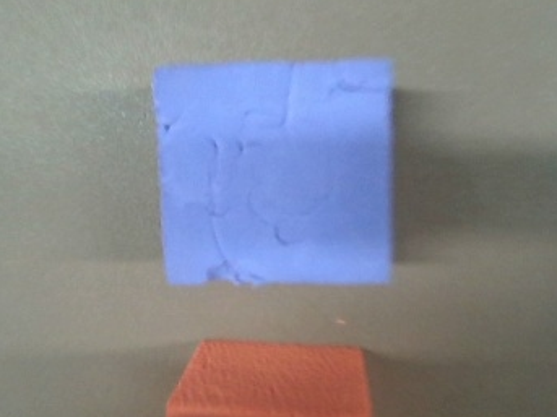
**Question:** Width of the purple-blue block please. Give it in inches. Just the number.
**Answer:** 2.4

**Question:** Compute the depth of the purple-blue block in camera coordinates. Give it in inches. Just the number.
**Answer:** 6.4

